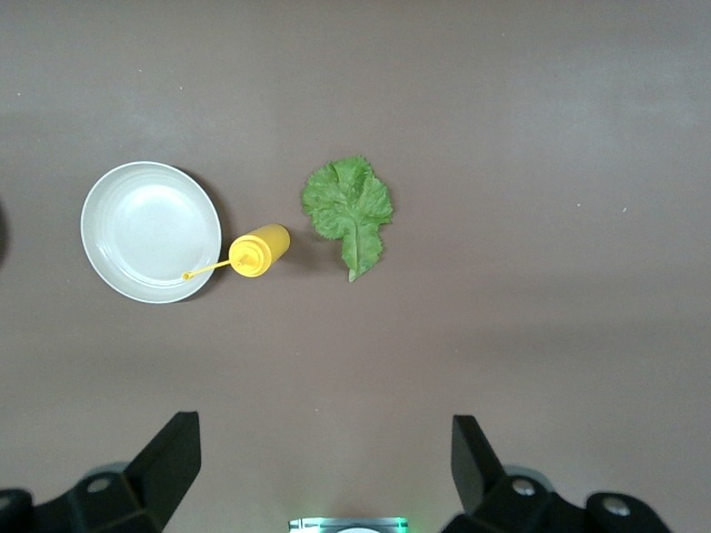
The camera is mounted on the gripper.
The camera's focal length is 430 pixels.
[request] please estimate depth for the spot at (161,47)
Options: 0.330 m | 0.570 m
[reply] 0.570 m
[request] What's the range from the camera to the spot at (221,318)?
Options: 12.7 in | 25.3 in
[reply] 25.3 in
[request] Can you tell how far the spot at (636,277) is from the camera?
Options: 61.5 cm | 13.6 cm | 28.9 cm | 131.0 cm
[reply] 61.5 cm
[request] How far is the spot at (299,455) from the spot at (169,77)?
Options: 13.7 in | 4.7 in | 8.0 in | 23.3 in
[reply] 23.3 in
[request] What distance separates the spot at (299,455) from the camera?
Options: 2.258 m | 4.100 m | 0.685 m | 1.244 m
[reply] 0.685 m
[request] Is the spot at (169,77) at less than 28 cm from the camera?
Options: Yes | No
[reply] No
